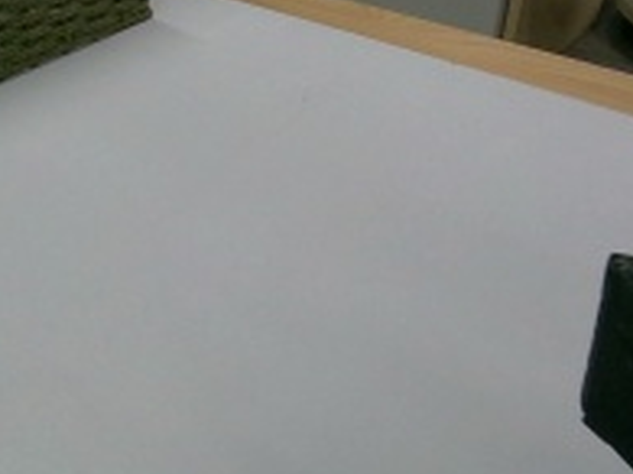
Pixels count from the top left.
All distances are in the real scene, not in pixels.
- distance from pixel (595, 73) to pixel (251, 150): 26.2 centimeters
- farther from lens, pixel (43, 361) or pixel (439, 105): Pixel (439, 105)
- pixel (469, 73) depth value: 46.8 centimeters
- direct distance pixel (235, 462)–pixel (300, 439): 2.4 centimeters
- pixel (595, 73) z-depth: 51.3 centimeters
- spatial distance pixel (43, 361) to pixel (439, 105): 27.7 centimeters
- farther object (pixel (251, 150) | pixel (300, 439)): Pixel (251, 150)
